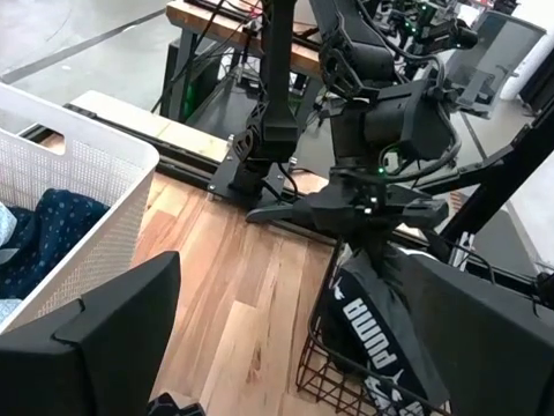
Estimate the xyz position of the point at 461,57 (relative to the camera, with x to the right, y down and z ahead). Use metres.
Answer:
(1.534, -1.258, 3.186)

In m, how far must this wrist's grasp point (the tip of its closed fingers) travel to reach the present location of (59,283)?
0.20

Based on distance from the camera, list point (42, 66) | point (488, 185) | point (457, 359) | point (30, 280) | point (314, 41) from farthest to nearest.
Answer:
point (42, 66) → point (314, 41) → point (488, 185) → point (30, 280) → point (457, 359)

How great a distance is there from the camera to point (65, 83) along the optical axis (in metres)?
2.31

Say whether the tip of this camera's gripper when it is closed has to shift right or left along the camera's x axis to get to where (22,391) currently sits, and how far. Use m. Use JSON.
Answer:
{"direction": "left", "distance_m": 0.036}

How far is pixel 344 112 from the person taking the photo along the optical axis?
1.397 feet

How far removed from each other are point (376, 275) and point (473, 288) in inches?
15.76

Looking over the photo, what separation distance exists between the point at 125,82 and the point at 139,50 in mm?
650

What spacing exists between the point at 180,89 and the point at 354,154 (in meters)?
1.54

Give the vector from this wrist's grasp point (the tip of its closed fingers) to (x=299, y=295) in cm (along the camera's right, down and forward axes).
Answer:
(2.9, 11.4, 46.7)

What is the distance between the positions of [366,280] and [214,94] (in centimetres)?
237.5

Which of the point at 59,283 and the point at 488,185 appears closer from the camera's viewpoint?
the point at 59,283

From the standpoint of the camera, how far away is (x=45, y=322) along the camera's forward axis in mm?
63

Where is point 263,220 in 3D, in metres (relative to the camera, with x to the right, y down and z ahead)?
(-0.024, 0.021, 0.651)

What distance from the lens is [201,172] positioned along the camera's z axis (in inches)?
27.70

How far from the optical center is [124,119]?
740mm

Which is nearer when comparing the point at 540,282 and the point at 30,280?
the point at 30,280

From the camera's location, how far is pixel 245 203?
2.177ft

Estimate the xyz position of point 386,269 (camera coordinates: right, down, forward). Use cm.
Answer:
(13.6, 7.7, 47.4)

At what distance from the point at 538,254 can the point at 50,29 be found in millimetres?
4015

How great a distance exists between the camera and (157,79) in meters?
2.77

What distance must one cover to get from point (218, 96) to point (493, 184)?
228.9 cm

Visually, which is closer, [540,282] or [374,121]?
[374,121]

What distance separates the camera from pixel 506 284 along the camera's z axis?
0.75 metres

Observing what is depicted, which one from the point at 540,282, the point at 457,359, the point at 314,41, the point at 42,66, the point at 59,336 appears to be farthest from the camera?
the point at 42,66

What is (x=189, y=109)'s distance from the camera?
213.0 centimetres

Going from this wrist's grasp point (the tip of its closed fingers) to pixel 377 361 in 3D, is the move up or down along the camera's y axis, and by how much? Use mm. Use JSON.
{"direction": "down", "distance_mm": 161}
